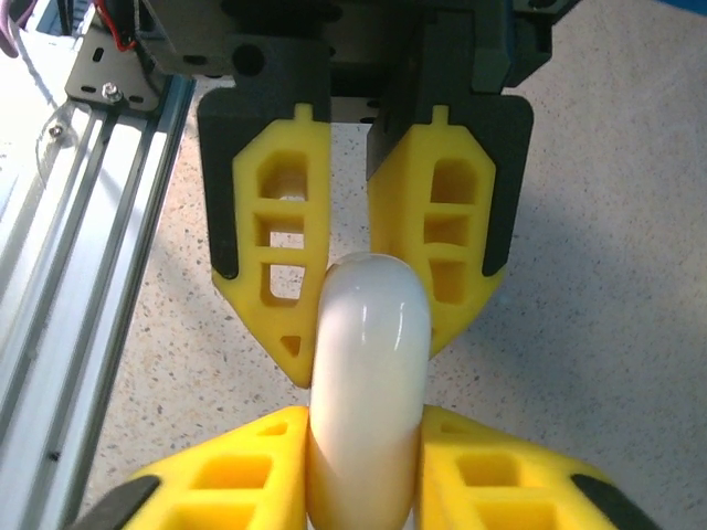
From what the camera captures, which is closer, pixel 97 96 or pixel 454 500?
pixel 454 500

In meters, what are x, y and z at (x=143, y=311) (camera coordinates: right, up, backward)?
(-0.146, -0.029, -0.296)

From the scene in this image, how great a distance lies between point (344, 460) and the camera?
76 mm

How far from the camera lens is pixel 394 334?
7.7 centimetres

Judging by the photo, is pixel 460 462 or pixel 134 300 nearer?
pixel 460 462

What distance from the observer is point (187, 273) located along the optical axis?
312 millimetres

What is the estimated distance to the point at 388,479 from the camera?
7.7 centimetres

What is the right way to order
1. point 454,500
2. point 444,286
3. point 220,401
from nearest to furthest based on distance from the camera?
point 454,500 → point 444,286 → point 220,401

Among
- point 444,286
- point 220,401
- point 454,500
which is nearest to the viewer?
point 454,500

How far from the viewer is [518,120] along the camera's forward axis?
88 mm

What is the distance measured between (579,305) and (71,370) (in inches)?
15.56

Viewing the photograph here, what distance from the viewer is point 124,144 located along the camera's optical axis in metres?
0.334

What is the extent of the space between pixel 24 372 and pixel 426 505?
29.5 cm

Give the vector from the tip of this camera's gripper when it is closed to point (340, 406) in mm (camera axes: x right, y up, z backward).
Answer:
(-4, 10, 16)

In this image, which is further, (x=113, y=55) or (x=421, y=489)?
(x=113, y=55)

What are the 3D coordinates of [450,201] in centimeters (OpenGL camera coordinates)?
(2.2, 1.6, -10.0)

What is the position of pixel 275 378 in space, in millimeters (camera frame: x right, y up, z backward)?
(-55, -76, -301)

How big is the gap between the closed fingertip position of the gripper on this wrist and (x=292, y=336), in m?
0.026

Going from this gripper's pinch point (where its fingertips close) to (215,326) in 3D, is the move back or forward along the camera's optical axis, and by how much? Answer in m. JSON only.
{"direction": "forward", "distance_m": 0.211}

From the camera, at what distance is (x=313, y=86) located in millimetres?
83

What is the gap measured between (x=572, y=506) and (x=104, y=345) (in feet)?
0.984

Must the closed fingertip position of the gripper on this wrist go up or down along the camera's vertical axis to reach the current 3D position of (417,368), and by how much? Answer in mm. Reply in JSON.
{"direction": "up", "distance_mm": 17}

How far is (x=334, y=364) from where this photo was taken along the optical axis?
0.255 ft

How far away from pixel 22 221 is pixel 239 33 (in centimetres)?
30.1

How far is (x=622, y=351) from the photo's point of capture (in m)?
0.374

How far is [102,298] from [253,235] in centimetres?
25.5

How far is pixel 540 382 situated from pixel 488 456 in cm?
31.0
